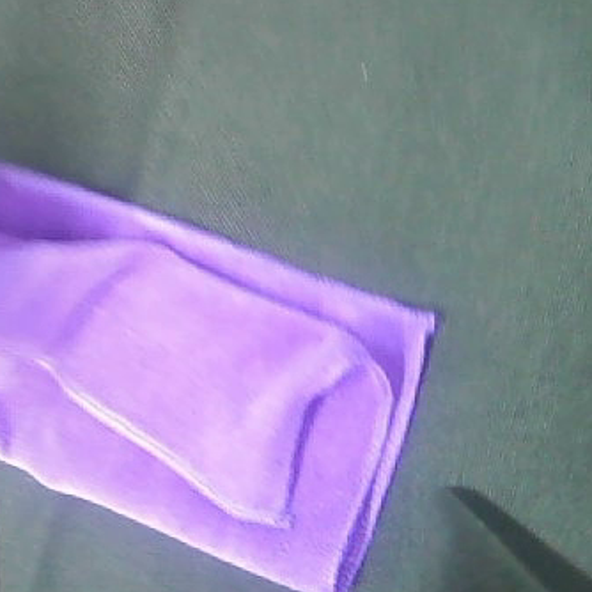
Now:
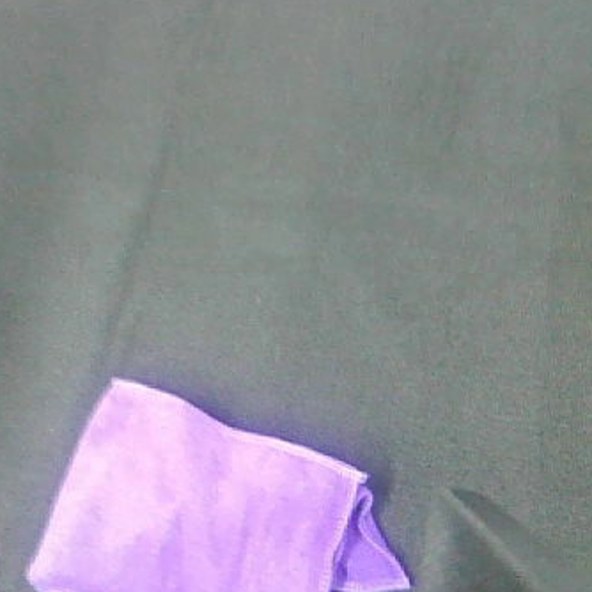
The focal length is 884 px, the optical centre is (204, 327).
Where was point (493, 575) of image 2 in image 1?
on the gripper
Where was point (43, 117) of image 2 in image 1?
out of view
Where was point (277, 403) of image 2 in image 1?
[390, 237]
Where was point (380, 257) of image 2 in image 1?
out of view
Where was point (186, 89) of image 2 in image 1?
out of view
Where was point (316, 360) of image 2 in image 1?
[454, 170]
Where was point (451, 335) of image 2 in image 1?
out of view
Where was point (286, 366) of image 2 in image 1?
[406, 178]
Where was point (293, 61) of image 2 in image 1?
out of view
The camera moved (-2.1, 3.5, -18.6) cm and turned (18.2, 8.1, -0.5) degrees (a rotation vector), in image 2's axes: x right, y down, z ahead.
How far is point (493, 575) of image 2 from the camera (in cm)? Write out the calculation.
Match in image 1: it moves with the camera, so can't triangulate
Depth by eye: about 9.6 cm
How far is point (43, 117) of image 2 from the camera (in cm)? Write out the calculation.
Match in image 1: out of view, so can't triangulate
Depth by eye: about 68.2 cm
